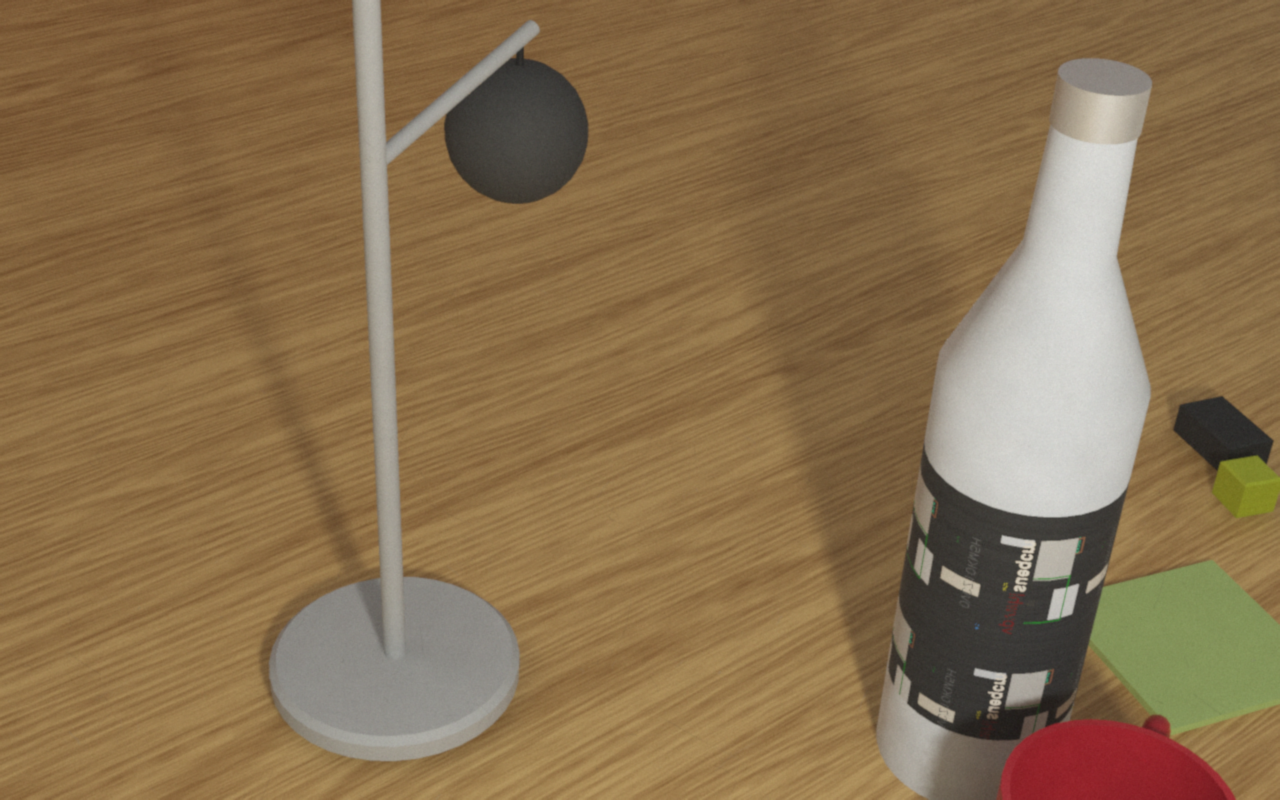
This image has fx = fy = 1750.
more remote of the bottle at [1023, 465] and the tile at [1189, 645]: the tile
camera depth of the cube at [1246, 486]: 34 inches
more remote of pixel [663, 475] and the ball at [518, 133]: pixel [663, 475]
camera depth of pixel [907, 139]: 48 inches
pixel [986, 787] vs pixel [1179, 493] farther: pixel [1179, 493]
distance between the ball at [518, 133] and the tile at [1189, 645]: 15 inches
